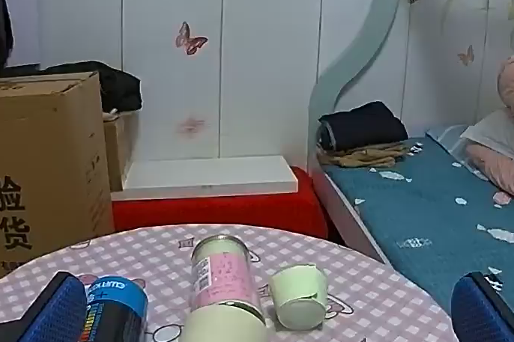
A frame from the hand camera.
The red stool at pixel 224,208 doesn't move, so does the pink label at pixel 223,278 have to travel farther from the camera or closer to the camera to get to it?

farther

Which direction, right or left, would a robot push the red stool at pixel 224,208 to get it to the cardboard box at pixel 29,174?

left

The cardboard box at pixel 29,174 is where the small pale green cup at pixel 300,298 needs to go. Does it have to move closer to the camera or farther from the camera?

farther

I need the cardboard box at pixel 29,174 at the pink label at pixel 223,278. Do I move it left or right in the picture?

right

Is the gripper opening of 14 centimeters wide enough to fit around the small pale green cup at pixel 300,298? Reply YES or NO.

YES.

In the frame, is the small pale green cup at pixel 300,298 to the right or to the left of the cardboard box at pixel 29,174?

right

